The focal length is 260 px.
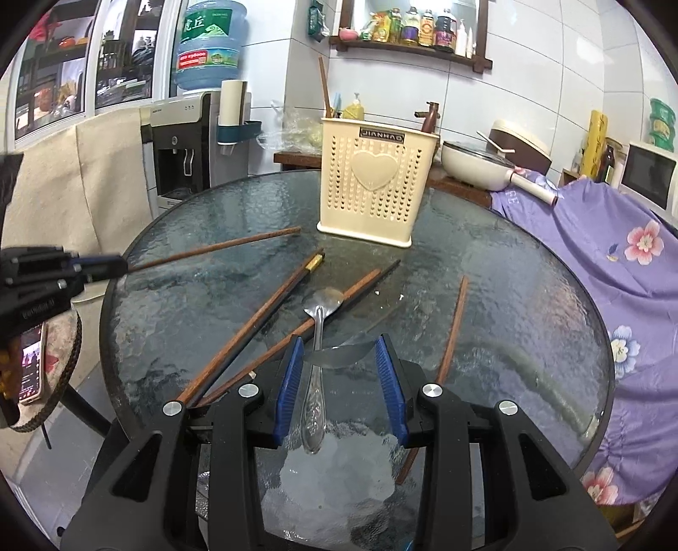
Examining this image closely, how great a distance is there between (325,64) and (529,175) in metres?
1.052

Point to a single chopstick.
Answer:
(454,326)

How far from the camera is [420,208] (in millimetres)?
507

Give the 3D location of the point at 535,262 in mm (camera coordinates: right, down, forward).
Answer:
(353, -19, 370)

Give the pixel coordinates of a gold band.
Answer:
[314, 262]

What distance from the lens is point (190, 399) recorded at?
0.139 meters

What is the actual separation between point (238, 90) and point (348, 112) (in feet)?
1.890

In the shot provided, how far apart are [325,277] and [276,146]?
2.647 ft

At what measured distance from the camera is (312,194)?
1.649 ft

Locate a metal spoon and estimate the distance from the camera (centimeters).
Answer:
(313,413), 15.2 centimeters

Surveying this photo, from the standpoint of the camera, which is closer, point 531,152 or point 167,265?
point 167,265

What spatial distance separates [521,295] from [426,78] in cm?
115.4

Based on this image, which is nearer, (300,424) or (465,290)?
(300,424)

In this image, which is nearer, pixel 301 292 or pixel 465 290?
pixel 301 292

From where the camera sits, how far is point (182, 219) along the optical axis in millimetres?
370

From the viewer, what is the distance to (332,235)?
1.182 ft

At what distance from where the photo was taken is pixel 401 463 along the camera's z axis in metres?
0.126

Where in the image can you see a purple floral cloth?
[615,254]

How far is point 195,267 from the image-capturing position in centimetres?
27.0

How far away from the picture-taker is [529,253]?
40.0 centimetres

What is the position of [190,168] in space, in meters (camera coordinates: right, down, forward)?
(-0.547, -0.387, 0.798)
